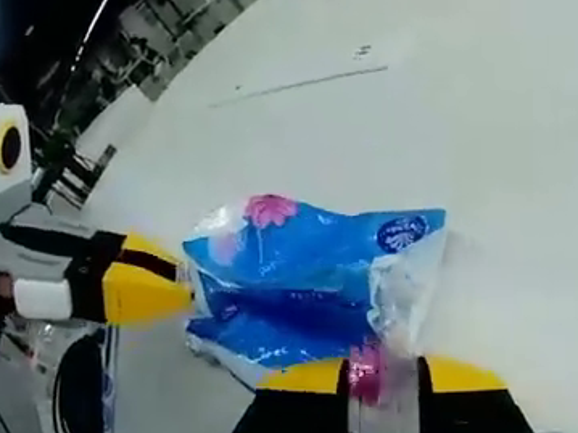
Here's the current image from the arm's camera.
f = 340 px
**Question:** Check: point 383,84 nearer than 4 inches to camera?
**Answer:** Nope.

**Question:** For the log: distance between point 553,230 and point 176,382? (in inches)
**Answer:** 9.3 inches.

**Question:** If you stretched a string from point 383,84 straight to point 493,15, how long would it be? (in inches)
**Answer:** 4.8 inches.

**Question:** How far is point 441,330 from point 356,113? (in inches)
**Answer:** 6.7 inches.

**Question:** Which is closer: point 176,382, point 110,68?
**Answer:** Point 176,382.

